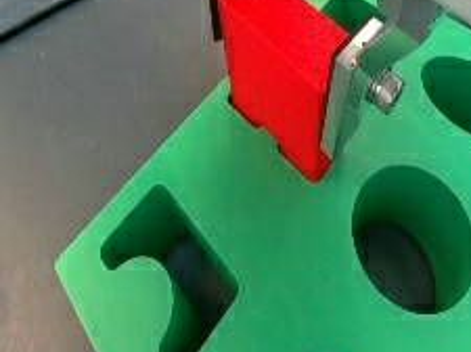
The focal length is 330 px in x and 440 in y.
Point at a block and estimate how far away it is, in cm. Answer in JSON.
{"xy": [273, 68], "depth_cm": 14.2}
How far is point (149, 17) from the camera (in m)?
0.306
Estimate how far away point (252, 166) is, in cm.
16.8
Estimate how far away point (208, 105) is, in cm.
18.8
